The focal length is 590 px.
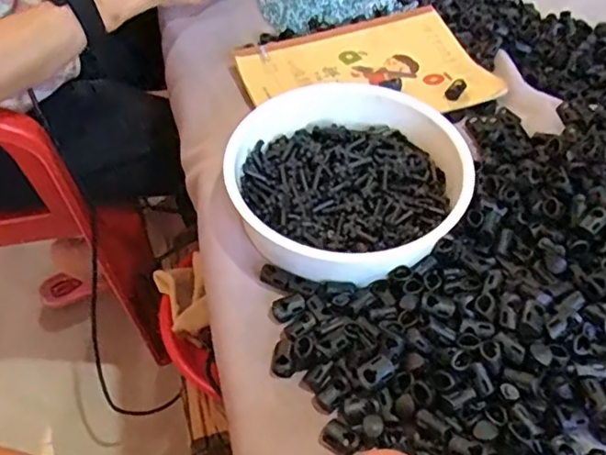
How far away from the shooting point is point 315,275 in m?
0.38

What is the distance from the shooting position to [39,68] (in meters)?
0.54

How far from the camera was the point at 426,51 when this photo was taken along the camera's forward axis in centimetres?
55.9

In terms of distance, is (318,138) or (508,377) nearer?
(508,377)

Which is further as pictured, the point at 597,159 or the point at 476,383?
the point at 597,159

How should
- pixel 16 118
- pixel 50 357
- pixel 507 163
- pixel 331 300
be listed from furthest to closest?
pixel 50 357, pixel 16 118, pixel 507 163, pixel 331 300

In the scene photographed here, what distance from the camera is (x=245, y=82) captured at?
53.5 cm

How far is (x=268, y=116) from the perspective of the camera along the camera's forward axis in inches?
17.35

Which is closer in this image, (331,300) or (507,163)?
(331,300)

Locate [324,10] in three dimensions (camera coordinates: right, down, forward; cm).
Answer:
(2.2, -21.7, 59.5)

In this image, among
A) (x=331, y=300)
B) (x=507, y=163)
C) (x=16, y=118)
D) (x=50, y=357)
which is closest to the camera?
(x=331, y=300)

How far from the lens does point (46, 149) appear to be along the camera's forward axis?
580 millimetres

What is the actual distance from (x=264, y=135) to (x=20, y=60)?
0.24 meters

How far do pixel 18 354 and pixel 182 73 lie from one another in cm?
63.6

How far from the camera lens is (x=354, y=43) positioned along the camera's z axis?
0.56 meters

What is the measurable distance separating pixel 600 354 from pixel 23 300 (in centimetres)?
92.3

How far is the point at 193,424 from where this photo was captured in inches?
21.96

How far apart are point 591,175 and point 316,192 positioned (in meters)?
0.18

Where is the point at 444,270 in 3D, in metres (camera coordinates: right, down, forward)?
(0.092, 0.028, 0.385)

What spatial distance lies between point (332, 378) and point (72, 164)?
1.573 feet

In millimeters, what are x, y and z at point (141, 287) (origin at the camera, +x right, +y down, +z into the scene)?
(-205, 77, 756)

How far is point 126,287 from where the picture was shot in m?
0.76

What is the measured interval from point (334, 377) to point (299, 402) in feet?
0.08
